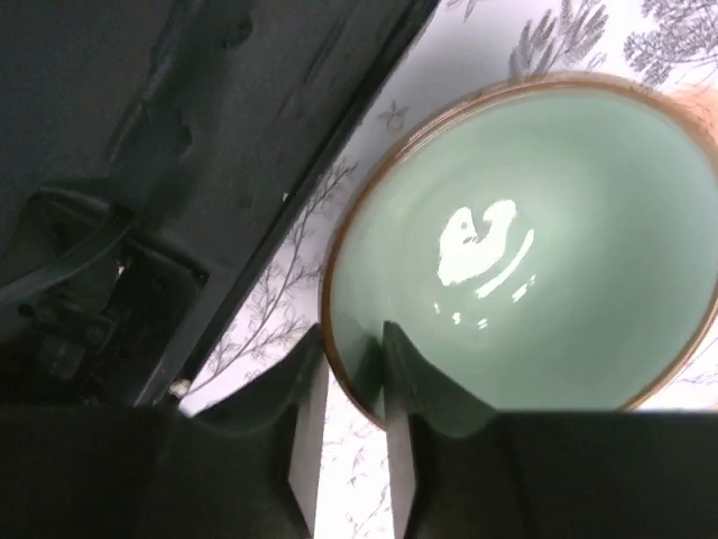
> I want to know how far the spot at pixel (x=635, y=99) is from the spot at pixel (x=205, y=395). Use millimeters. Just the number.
198
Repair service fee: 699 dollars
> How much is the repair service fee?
The repair service fee is 699 dollars.
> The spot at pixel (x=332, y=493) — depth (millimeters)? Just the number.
241
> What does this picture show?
A gripper's two fingers are at the edge of a shiny pale green bowl on a white surface with a plant print, beside a black object with a cable.
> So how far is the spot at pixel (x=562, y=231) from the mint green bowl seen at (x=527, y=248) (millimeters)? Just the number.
13
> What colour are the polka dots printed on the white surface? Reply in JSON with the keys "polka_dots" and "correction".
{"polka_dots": null, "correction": "The white surface has no polka dots; it is printed with grey plant designs."}
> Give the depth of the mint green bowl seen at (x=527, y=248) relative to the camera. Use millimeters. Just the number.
156
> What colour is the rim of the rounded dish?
The rim is brown.
